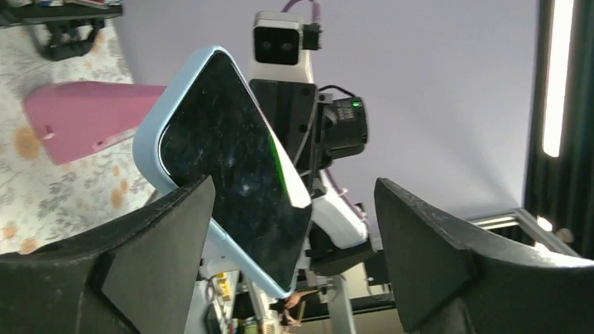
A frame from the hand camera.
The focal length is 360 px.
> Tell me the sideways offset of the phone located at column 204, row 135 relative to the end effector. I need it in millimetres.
left 36
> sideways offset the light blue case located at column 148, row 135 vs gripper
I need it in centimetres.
left 5.0
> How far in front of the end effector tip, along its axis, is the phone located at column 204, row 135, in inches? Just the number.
0.7
